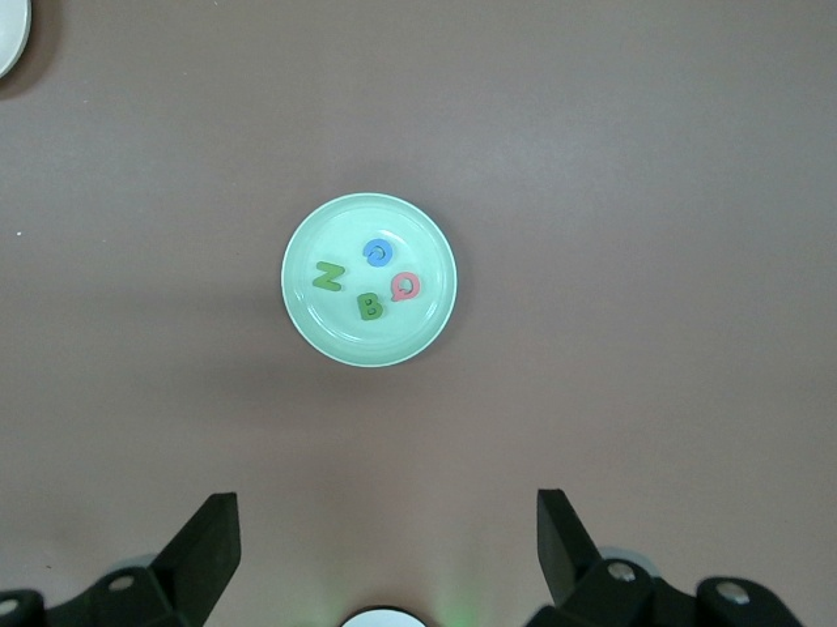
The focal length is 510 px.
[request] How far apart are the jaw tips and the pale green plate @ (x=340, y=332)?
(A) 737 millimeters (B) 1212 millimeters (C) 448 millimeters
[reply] (C) 448 millimeters
